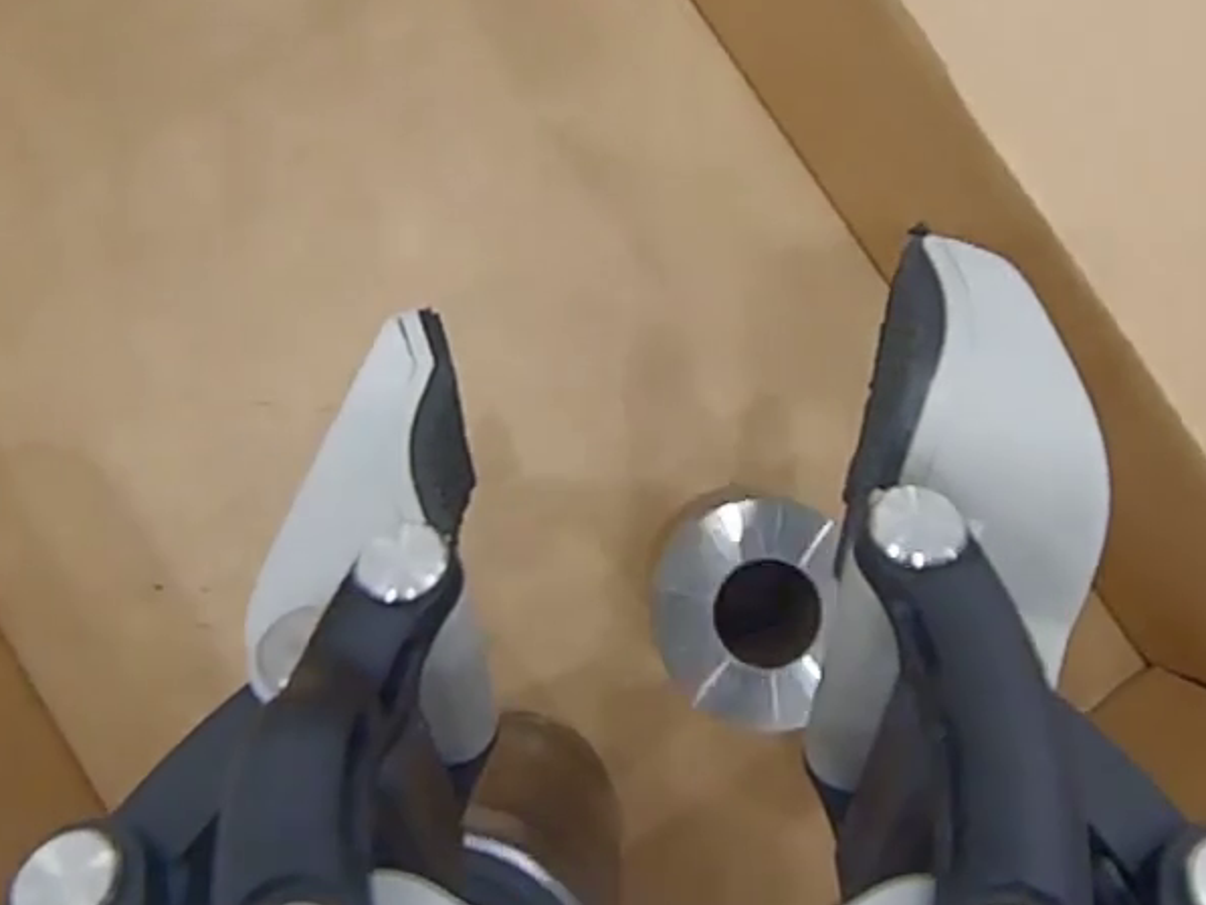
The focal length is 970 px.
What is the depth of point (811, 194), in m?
0.218
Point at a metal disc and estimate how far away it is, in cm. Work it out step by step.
Pixel: (742, 588)
Edges: (723, 718), (757, 495)
Size in pixels = √((757 − 723)² + (718 − 495)²) = 226 px
Real size ≈ 4.6 cm
Distance from the camera = focal length × real size / size in pixels = 970 × 4.6 / 226 = 19.7 cm
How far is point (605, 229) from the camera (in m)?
0.215
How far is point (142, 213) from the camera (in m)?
0.212
